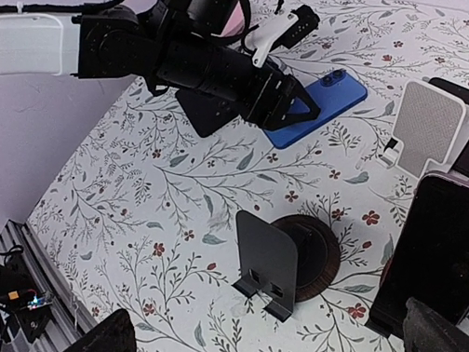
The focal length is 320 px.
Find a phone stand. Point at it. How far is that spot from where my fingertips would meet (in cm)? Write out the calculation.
Where the fingertips would meet: at (269, 327), depth ≈ 9.3 cm
Phone stand: at (289, 256), depth ≈ 24.2 cm
Ahead = object depth - fingertip depth = 24.2 - 9.3 = 14.9 cm
Right of the fingertips ≈ 1.8 cm
Down from the fingertips ≈ 1.9 cm
Total distance = sqrt(ahead^2 + right^2 + down^2) = sqrt(14.9^2 + 1.8^2 + 1.9^2) = 15.1 cm
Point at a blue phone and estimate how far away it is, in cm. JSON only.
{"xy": [337, 92], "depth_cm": 41.2}
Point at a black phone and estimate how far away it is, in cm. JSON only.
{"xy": [460, 223], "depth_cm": 17.4}
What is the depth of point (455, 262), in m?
0.181
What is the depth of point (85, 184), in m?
0.499
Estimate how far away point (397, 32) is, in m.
0.458
